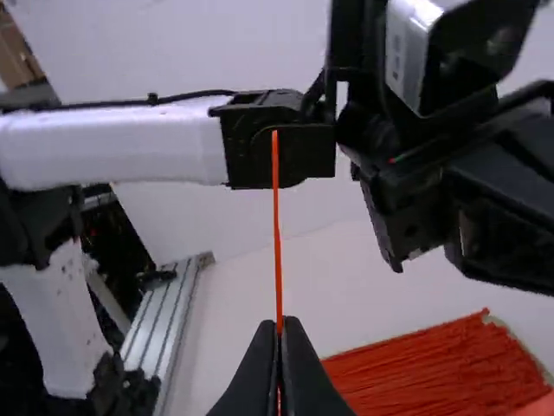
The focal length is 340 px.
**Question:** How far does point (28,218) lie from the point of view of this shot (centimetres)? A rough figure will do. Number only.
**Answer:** 28

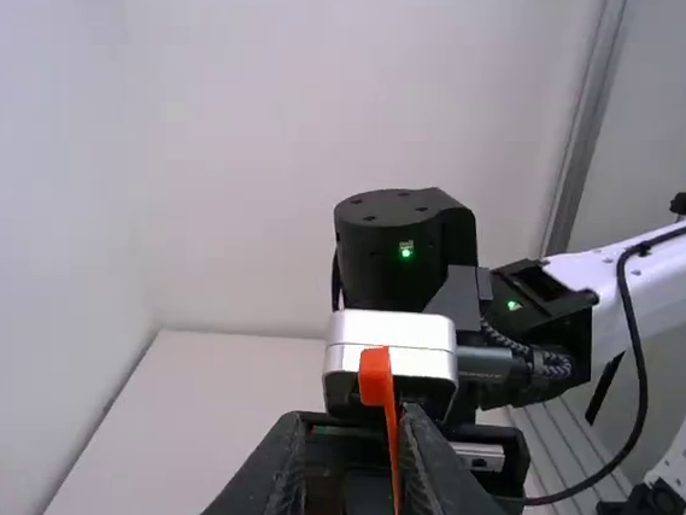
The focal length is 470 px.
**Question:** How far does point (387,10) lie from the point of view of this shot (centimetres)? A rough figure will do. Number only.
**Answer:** 77

